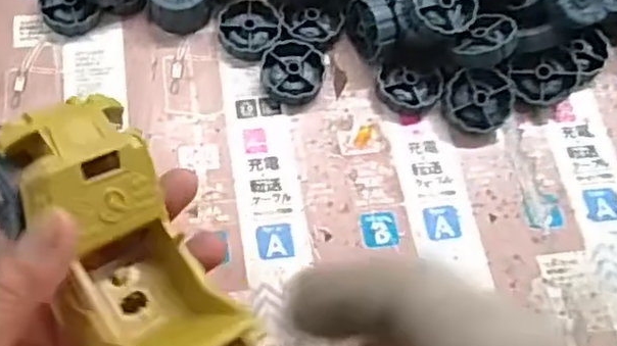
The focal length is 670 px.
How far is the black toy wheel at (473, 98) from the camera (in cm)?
39.8
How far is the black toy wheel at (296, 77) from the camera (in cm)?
41.0
